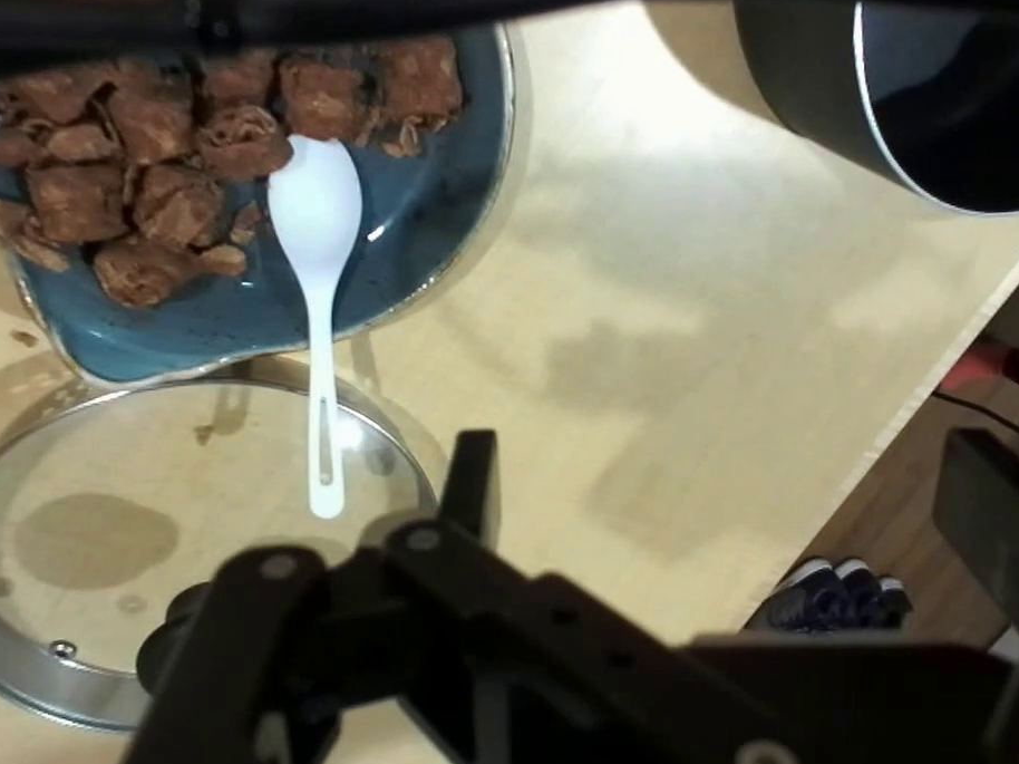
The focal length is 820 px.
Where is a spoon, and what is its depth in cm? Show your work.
Pixel: (321, 234)
Opposite edges: (314, 139), (314, 514)
Size in the image = 514 - 139 = 375 px
True size ≈ 14.7 cm
Depth = focal length · true size / size in the image = 820 · 14.7 / 375 = 32.1 cm
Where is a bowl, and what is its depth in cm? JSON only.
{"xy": [409, 247], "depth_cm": 33.0}
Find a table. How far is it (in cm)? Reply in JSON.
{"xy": [733, 491], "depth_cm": 50.9}
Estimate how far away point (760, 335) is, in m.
0.45
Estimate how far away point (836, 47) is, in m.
0.28
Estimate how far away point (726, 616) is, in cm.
57.5
